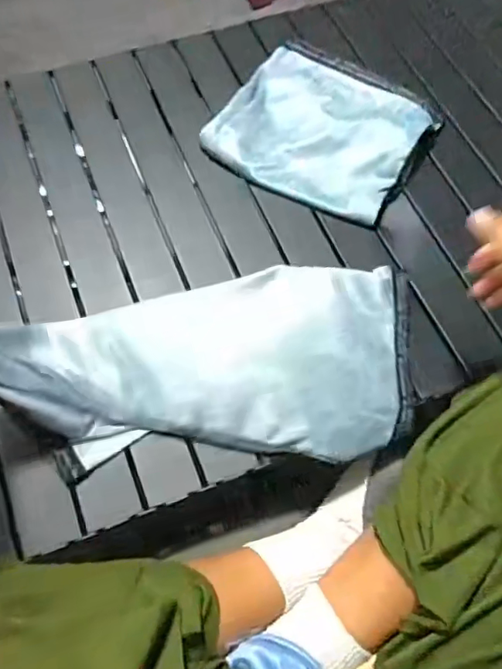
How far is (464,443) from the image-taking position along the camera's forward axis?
425 millimetres

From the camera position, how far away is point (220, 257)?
0.592 m

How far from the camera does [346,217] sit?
0.619 meters

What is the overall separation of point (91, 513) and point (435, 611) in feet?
0.987

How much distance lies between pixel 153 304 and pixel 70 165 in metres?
0.228

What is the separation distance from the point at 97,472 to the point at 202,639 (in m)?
0.171

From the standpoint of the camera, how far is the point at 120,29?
1818mm

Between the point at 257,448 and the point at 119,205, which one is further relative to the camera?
the point at 119,205

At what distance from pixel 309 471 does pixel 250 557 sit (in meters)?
0.125

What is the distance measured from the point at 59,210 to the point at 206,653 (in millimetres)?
485

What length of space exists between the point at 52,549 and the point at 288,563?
8.76 inches

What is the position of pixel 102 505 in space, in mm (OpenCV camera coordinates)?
(-138, 159, 471)

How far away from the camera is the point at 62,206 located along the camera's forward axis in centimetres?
60.6

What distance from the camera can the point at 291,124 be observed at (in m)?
0.666

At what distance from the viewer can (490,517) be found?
1.333 feet

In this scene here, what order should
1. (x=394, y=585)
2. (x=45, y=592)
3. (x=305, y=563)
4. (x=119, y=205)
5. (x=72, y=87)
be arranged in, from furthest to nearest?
(x=72, y=87) > (x=119, y=205) > (x=305, y=563) > (x=394, y=585) > (x=45, y=592)

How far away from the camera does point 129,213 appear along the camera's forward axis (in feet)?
1.999

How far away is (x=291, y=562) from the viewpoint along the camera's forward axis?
50.6 cm

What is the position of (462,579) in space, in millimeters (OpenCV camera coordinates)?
(162, 189, 408)

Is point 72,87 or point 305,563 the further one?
point 72,87

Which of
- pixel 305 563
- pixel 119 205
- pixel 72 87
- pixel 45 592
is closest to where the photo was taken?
pixel 45 592

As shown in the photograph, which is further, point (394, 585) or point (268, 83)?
point (268, 83)

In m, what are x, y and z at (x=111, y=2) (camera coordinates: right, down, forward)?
(-0.481, -1.140, 1.773)
